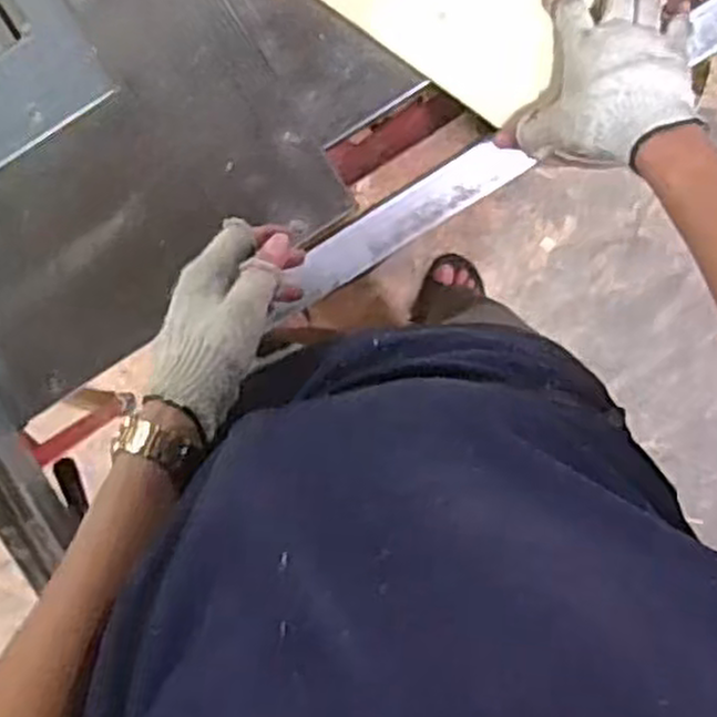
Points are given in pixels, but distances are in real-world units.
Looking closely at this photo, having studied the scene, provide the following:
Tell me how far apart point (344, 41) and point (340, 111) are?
0.183 feet

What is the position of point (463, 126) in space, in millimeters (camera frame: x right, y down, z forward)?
(98, -218, 745)

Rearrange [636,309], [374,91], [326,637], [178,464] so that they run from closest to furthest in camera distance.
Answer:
[326,637] < [178,464] < [374,91] < [636,309]

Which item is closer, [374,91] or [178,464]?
[178,464]

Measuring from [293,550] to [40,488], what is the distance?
410 mm

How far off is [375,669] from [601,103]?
16.37 inches

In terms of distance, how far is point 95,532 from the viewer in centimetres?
48.7

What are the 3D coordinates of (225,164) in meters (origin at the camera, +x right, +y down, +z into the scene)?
(-0.107, -0.162, 0.665)

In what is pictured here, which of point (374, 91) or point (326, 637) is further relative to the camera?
point (374, 91)

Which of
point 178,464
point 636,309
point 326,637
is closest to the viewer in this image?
point 326,637

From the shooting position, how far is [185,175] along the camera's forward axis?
667 millimetres

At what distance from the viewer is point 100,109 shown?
665 millimetres

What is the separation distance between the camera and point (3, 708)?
0.449 meters

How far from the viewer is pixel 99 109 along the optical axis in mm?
666

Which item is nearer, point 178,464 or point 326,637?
point 326,637

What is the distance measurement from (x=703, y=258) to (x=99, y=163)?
46.5cm

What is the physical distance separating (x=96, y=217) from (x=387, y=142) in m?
0.263

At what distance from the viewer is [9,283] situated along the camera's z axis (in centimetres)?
68.5

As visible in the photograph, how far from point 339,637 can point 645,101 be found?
406 mm

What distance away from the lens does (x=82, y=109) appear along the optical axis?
66.6 centimetres

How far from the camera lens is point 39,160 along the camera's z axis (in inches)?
26.49

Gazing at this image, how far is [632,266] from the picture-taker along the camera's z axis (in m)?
1.301

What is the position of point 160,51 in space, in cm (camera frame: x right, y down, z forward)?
(-16.0, -25.2, 65.2)
